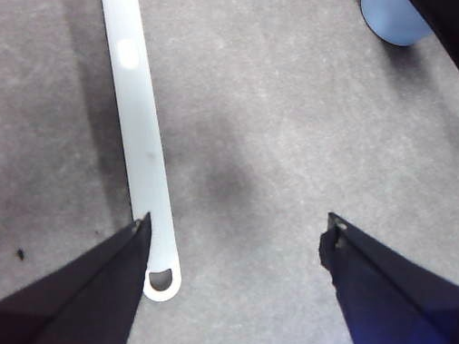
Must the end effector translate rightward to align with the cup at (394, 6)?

Yep.

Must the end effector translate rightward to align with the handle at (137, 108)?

Nope.

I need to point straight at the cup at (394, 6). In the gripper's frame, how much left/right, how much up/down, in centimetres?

Right by 10.7 centimetres; up by 6.1 centimetres.

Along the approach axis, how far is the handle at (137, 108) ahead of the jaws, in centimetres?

About 9.1 centimetres.

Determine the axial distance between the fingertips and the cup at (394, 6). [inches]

About 7.3 inches.

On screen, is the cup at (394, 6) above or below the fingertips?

Above.

